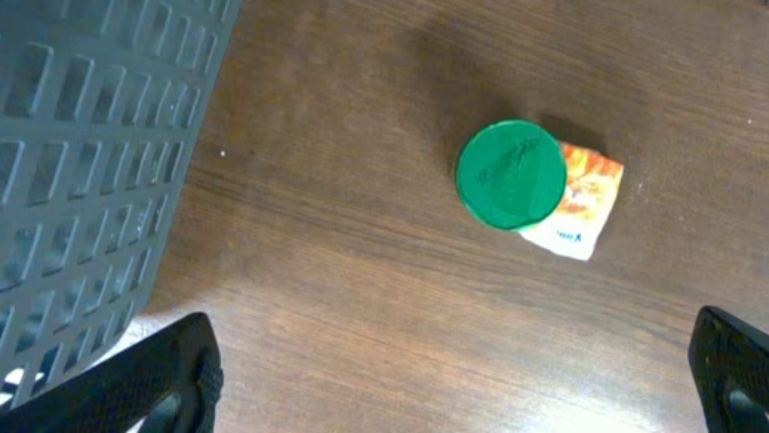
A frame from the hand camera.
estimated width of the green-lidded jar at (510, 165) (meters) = 0.06
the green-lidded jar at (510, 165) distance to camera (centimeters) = 29
